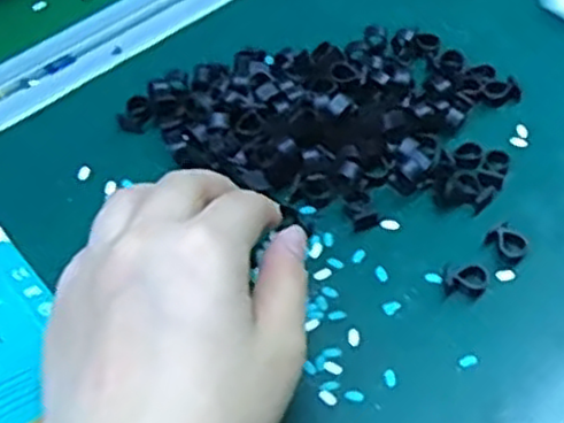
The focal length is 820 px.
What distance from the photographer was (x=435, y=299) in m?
0.336

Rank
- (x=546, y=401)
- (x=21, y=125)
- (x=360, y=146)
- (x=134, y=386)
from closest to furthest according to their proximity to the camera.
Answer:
(x=134, y=386)
(x=546, y=401)
(x=360, y=146)
(x=21, y=125)

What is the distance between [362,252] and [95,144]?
5.44 inches

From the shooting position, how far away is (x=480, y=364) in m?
0.316

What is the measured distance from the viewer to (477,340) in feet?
1.058

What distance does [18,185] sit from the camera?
38.3 cm

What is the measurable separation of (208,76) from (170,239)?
15.7 centimetres

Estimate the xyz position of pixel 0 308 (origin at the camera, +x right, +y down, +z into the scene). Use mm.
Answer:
(-112, 39, 338)

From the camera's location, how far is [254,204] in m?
0.298

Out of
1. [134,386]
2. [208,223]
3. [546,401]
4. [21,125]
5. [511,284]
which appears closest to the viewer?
[134,386]

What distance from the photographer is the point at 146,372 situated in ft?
0.804

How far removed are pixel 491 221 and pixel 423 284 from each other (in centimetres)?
4.4

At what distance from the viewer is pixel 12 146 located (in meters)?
0.399

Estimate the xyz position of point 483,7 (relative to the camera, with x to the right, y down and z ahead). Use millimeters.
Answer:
(107, -108, 436)

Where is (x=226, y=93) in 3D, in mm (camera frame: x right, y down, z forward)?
(-25, -54, 382)

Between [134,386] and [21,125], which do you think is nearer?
[134,386]

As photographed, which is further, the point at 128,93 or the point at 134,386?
the point at 128,93

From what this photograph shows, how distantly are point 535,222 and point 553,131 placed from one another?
56 mm

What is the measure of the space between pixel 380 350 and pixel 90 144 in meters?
0.171

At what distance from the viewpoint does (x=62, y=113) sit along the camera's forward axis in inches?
16.19

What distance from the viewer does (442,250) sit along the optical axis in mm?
349

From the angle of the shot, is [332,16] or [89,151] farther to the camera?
[332,16]

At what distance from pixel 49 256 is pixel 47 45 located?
0.137 meters
